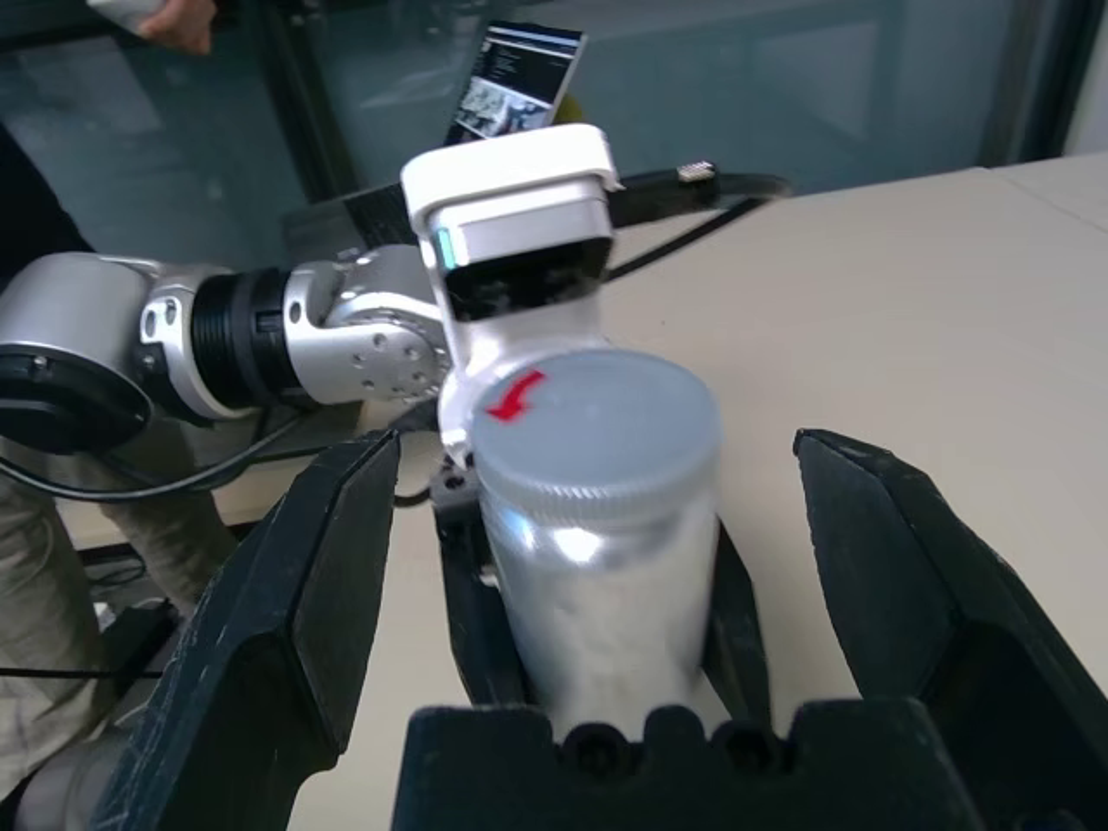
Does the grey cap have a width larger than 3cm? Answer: Yep
